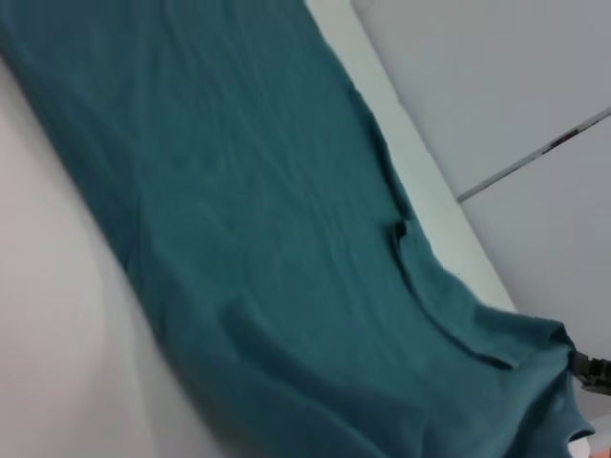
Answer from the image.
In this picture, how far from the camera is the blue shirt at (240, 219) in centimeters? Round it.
Around 35 centimeters
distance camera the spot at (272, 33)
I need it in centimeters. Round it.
Around 59 centimeters
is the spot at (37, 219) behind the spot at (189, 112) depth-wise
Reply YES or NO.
NO
